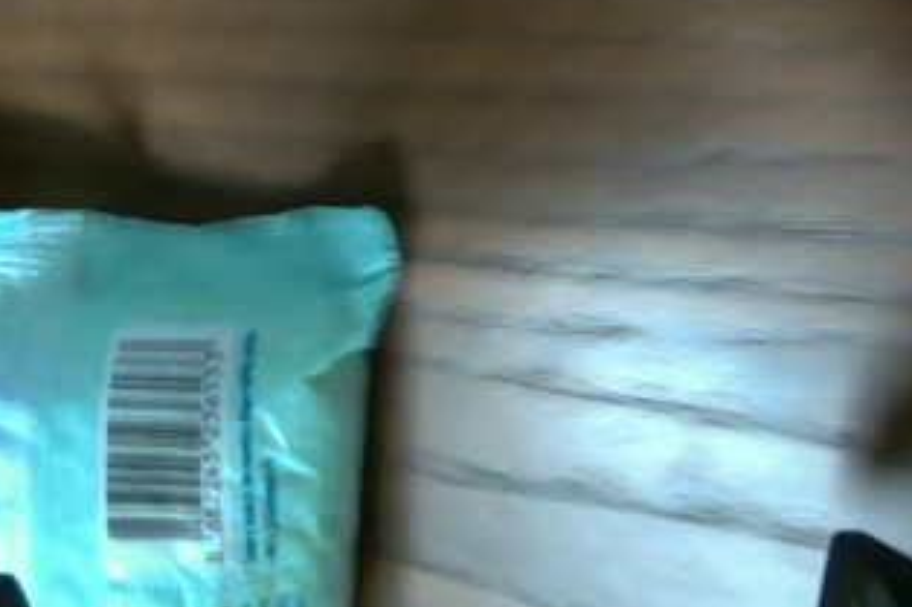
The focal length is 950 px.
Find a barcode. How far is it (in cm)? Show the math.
Pixel: (167, 367)
Opposite edges: (164, 338), (164, 538)
Apparent size = 538 - 338 = 200 px
Real size ≈ 2.4 cm
Distance from the camera = focal length * real size / apparent size = 950 * 2.4 / 200 = 11.4 cm
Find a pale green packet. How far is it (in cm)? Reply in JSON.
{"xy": [91, 379], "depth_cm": 11.4}
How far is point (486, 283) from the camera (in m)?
0.117
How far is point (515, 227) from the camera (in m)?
0.112
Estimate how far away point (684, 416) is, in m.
0.112
